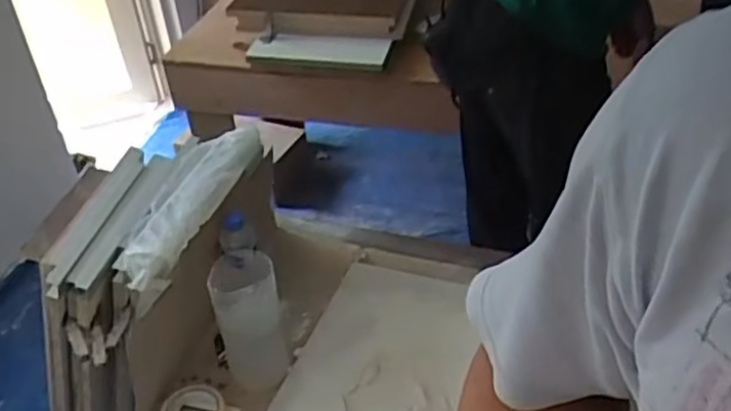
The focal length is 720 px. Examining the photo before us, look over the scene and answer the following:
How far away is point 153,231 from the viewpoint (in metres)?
1.163

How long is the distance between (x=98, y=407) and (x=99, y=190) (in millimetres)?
414

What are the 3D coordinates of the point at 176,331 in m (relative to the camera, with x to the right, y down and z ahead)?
(-0.326, 0.218, 1.250)

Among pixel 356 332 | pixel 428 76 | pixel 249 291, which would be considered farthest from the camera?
pixel 428 76

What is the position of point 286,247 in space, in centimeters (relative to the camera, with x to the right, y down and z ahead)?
(-15.8, 8.4, 144.0)

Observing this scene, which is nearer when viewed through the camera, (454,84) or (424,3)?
(454,84)

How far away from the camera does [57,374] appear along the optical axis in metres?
1.289

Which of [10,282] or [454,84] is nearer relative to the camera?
[454,84]

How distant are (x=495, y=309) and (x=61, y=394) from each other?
1.171 metres

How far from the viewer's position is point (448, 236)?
2328mm

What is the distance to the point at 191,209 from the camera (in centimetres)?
119.8

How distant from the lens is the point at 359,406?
3.835ft

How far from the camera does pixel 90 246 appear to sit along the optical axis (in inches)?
46.46

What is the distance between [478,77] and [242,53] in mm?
810

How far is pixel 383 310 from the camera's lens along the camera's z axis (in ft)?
4.486

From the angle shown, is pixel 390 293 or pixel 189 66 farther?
pixel 189 66

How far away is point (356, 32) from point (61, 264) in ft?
3.152

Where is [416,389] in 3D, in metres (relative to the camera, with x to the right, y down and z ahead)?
(0.084, 0.304, 1.199)

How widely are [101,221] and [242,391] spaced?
37.6cm

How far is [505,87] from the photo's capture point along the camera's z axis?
4.035 ft

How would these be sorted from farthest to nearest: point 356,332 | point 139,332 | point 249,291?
point 356,332 > point 139,332 > point 249,291

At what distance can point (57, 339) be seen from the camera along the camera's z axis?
3.944 ft

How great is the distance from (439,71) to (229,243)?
477 millimetres
